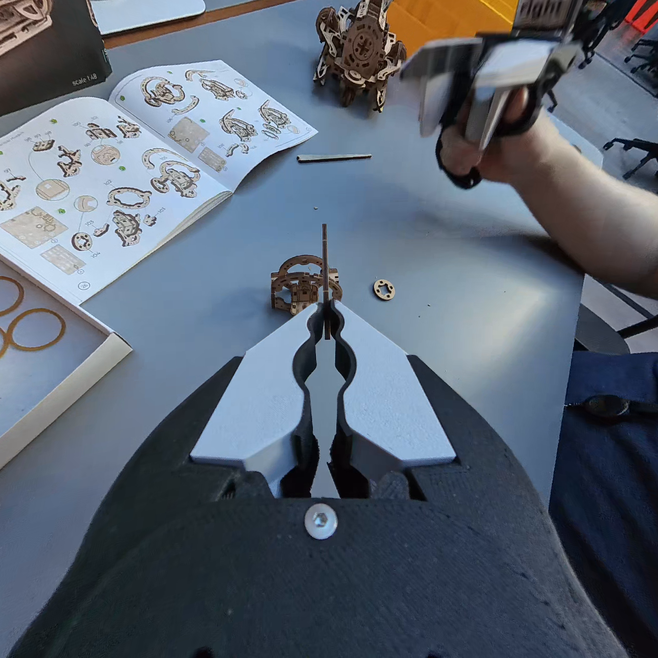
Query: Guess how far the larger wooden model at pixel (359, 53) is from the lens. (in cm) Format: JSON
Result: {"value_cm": 32.5}
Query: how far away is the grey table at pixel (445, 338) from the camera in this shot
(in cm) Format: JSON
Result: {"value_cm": 26.4}
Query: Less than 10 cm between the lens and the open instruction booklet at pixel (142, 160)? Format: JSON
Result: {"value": false}
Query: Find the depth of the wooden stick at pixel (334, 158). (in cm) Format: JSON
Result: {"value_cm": 31.1}
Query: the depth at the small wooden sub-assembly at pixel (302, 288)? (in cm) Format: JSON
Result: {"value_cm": 20.8}
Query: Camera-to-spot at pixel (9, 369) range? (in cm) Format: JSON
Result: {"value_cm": 16.1}
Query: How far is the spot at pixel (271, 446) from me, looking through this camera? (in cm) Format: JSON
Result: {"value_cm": 6.7}
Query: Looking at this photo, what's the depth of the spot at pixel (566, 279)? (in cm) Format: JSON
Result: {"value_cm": 35.6}
